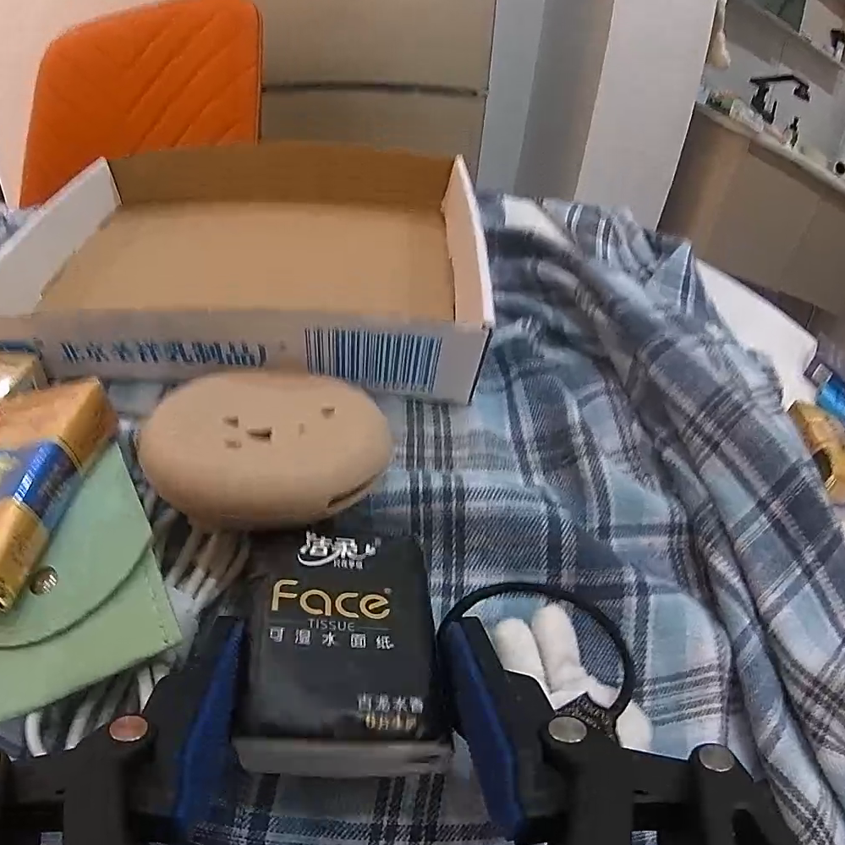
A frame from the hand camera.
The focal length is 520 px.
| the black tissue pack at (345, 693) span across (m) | 0.040 |
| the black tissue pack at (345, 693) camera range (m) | 0.100 |
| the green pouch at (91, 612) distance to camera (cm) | 12.2 |
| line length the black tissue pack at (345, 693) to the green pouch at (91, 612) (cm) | 7.0 |
